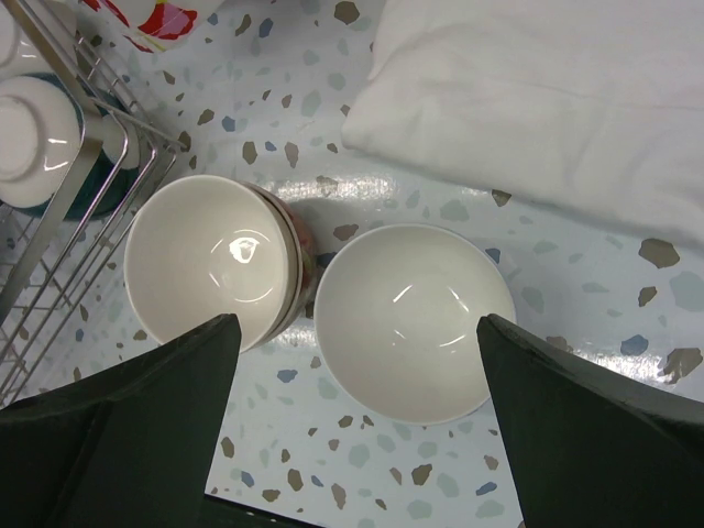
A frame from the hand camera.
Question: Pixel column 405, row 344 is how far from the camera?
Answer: It's roughly 31.5 centimeters from the lens.

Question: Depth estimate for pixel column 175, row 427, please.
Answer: Its depth is about 9.8 centimeters.

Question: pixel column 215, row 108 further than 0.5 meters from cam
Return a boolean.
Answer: False

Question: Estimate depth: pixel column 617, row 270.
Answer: Somewhere near 26.0 centimeters.

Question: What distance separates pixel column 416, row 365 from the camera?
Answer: About 31.2 centimeters from the camera.

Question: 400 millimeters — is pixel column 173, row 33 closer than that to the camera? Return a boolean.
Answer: True

